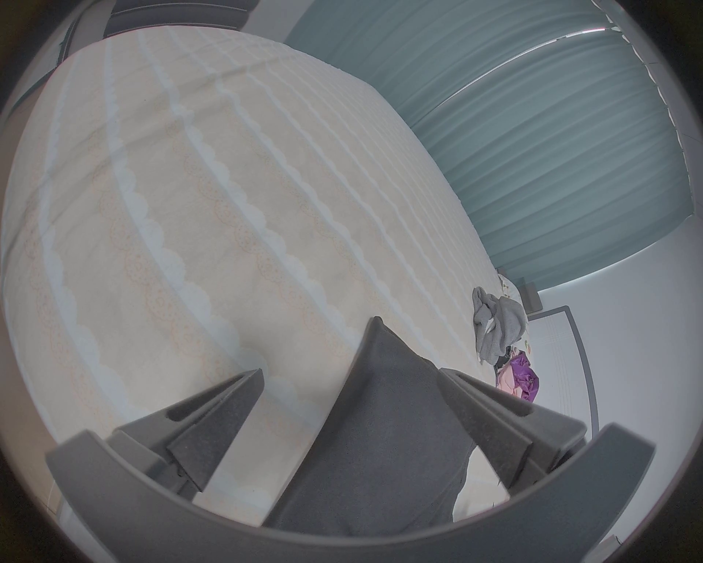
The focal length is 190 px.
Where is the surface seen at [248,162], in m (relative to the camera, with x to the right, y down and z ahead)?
(-0.100, -0.118, 0.156)

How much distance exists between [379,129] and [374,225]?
0.427m

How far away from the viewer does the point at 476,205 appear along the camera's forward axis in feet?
3.918

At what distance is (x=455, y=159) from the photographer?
3.586 ft

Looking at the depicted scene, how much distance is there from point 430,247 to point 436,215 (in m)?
0.186

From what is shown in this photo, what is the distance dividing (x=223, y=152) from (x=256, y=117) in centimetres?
9.0

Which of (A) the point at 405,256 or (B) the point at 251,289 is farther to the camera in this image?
(A) the point at 405,256

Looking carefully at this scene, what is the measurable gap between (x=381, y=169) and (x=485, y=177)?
124.8cm

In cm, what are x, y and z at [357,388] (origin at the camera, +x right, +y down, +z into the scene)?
(0.7, 9.3, 15.2)

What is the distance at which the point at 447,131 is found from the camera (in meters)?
1.003

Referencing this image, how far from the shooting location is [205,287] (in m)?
0.107

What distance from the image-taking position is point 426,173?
623 millimetres

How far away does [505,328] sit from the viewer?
383mm

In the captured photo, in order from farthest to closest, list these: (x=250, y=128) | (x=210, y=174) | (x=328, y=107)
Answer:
1. (x=328, y=107)
2. (x=250, y=128)
3. (x=210, y=174)

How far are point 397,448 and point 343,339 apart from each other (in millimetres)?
111

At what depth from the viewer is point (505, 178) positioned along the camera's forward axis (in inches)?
38.52

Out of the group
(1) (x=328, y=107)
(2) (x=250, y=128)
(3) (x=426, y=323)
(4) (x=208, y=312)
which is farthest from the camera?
(1) (x=328, y=107)

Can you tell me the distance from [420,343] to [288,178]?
0.259m

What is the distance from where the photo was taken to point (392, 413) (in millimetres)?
143

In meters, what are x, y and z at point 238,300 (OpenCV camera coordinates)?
(-0.077, 0.013, 0.120)

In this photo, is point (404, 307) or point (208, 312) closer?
point (208, 312)

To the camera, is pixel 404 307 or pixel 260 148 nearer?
pixel 260 148

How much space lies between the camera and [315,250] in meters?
0.179
